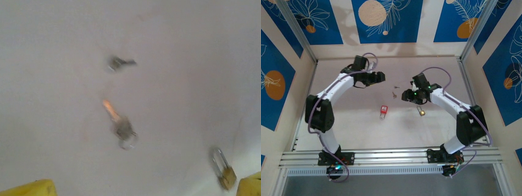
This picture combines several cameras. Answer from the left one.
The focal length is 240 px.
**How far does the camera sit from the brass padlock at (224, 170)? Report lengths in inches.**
14.8 inches

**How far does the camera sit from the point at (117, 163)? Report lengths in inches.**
10.7 inches

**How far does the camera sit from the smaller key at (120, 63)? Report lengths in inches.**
10.9 inches

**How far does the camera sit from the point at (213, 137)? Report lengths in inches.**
14.5 inches

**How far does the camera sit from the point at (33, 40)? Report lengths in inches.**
8.9 inches

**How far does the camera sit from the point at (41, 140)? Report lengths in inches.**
8.9 inches

